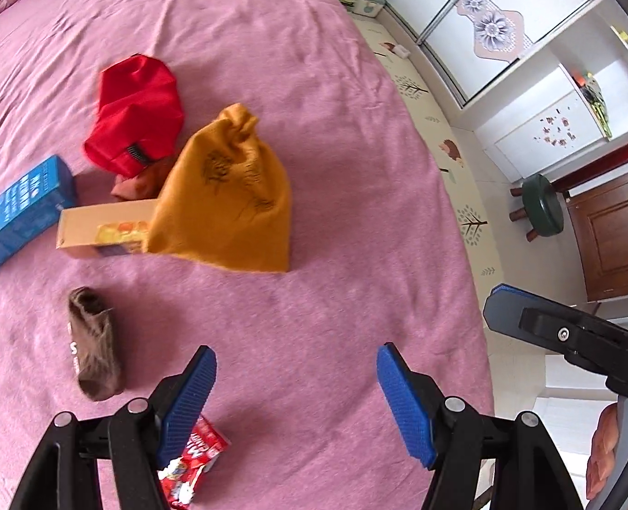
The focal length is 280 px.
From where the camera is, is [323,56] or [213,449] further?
[323,56]

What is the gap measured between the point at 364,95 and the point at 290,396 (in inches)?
15.26

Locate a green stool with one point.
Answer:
[541, 205]

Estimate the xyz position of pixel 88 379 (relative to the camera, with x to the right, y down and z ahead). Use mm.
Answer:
(-177, 95, 153)

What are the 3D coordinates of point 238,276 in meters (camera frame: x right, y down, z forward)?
(-0.064, 0.018, 0.235)

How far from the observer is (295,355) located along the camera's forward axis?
0.761 feet

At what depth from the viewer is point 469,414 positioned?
65 millimetres

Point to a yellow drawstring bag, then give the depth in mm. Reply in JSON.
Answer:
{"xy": [227, 200], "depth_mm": 197}

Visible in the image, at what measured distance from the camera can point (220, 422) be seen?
197mm

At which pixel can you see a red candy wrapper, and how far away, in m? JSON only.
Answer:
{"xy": [189, 462], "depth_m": 0.162}

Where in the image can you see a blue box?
(10, 218)

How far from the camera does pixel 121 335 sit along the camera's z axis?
0.630 ft

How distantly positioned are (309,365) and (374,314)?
8.0 centimetres

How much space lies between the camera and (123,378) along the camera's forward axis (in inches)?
6.81

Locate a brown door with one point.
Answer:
[607, 246]

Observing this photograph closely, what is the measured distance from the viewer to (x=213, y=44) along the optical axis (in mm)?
301

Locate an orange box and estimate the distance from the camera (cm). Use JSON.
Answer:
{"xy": [107, 235], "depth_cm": 17.5}

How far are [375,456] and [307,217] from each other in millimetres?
246

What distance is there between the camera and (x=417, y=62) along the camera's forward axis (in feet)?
4.285

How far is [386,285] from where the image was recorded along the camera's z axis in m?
0.282

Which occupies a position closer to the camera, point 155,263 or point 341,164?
point 155,263

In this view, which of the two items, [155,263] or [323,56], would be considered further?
[323,56]

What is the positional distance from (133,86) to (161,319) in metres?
0.264
